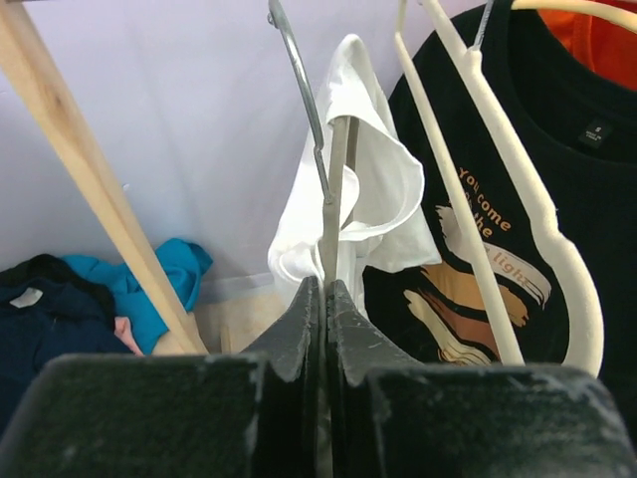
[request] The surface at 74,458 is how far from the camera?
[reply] 1 in
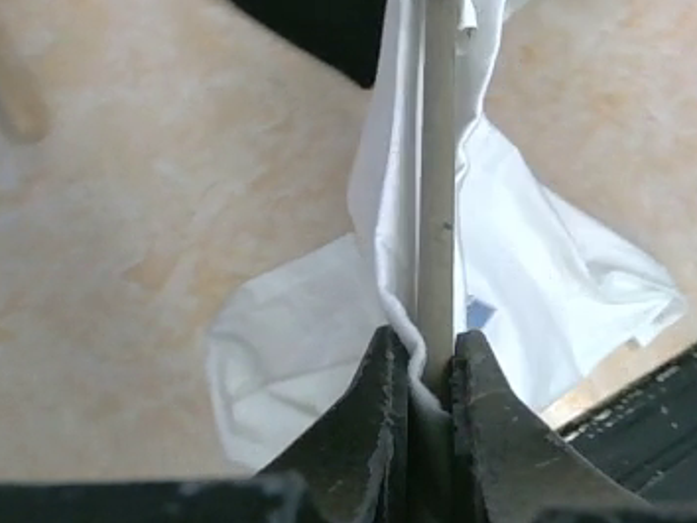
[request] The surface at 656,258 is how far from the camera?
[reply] 24 in
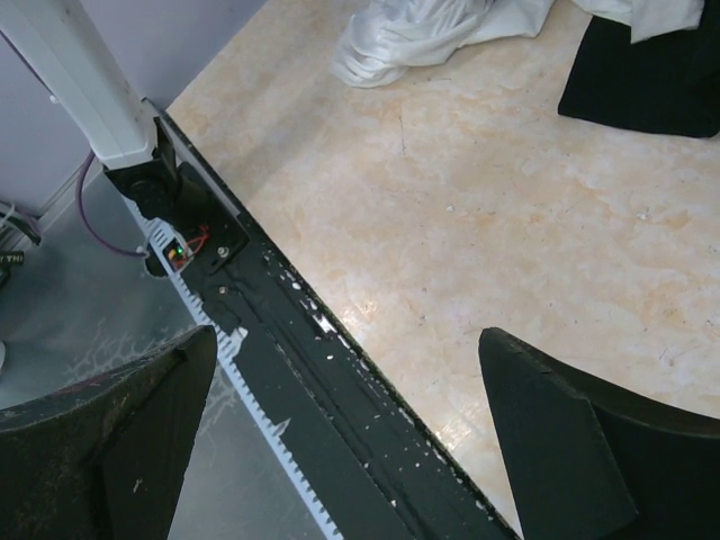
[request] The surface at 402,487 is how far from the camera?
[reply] 15 in
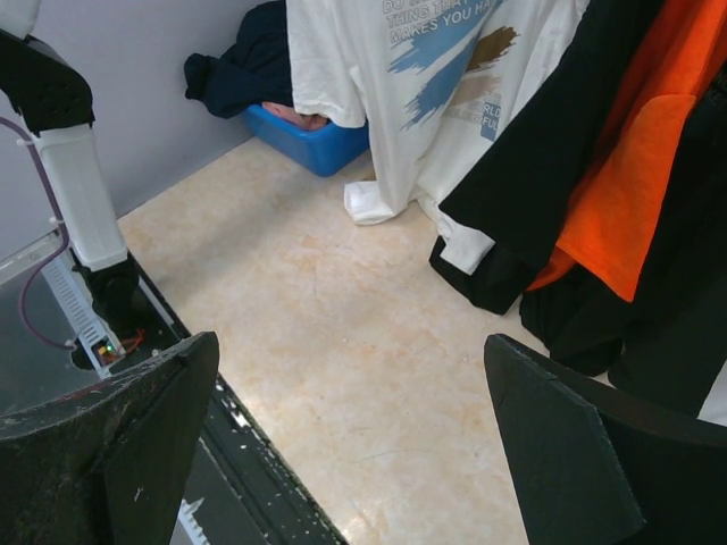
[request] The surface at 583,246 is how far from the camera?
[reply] 14 in
